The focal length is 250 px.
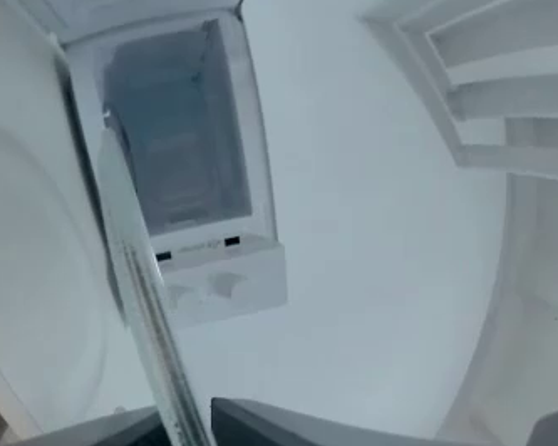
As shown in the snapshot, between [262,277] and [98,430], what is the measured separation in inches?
12.03

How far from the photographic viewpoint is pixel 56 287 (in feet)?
0.553

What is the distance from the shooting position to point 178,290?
307mm

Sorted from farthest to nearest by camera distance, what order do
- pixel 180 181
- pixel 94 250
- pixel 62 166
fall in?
1. pixel 180 181
2. pixel 94 250
3. pixel 62 166

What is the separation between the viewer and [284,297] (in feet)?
1.225

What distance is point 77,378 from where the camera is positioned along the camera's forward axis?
15.8 centimetres

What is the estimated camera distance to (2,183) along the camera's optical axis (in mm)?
119

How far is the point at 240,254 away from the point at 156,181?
0.514 feet

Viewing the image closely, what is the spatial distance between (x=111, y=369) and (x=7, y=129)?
300mm

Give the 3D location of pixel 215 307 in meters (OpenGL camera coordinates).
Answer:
(-0.087, -0.120, -0.337)

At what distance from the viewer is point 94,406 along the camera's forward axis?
169mm

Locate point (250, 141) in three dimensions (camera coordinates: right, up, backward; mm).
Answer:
(-35, 111, -350)

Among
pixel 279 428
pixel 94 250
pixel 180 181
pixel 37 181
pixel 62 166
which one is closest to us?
pixel 279 428

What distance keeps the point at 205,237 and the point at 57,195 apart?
0.200m

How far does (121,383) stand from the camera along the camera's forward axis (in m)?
0.258

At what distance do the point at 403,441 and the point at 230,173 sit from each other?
0.351 m

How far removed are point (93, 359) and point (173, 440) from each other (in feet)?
0.713

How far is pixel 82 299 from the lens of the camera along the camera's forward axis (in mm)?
215

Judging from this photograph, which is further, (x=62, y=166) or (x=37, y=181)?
(x=62, y=166)

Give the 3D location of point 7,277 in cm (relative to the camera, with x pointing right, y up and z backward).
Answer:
(-18.5, -2.8, -10.8)

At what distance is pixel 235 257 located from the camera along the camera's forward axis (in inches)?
13.30

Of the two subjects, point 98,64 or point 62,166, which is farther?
point 98,64

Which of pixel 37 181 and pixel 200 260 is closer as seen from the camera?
pixel 37 181
